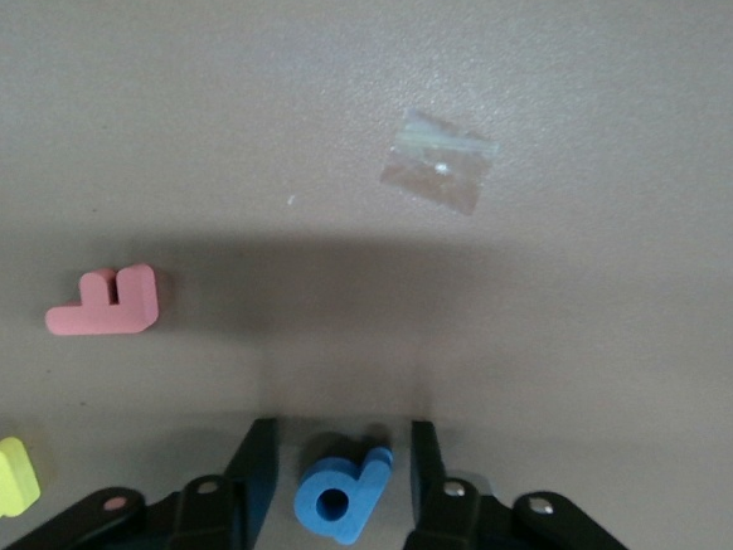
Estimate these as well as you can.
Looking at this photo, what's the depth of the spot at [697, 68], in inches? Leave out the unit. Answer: 5.5
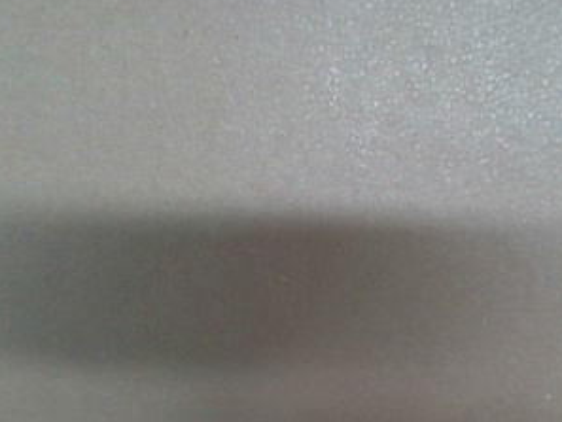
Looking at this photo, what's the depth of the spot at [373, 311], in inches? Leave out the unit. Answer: 5.8
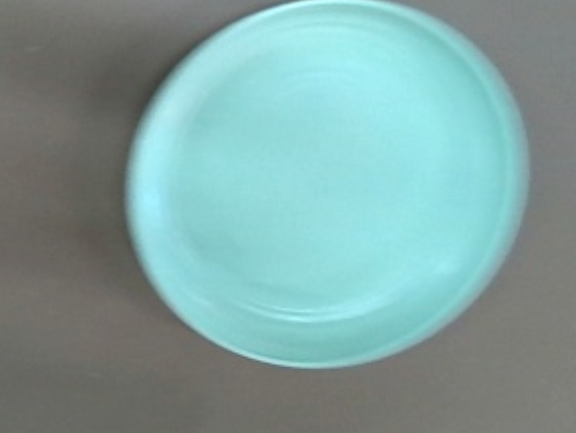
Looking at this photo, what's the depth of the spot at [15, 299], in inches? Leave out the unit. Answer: 16.8
